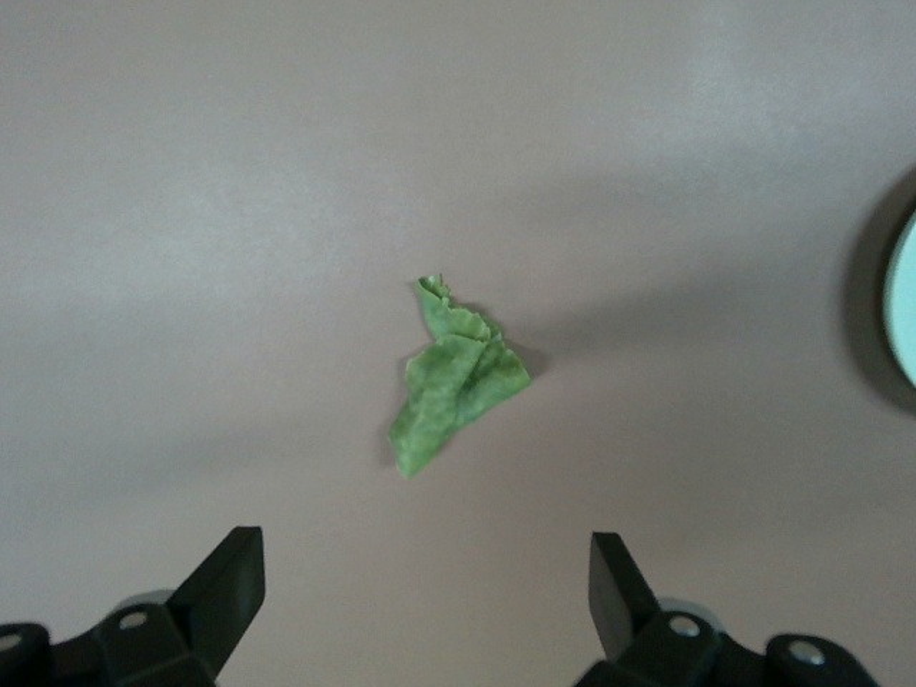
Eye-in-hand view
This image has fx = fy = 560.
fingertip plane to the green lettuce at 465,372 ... 20.0 centimetres
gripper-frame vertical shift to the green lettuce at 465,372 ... up by 3.0 centimetres
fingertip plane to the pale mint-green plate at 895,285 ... 19.6 centimetres
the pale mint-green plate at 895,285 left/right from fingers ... right by 28.7 centimetres
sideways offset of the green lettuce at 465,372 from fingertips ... right by 1.2 centimetres
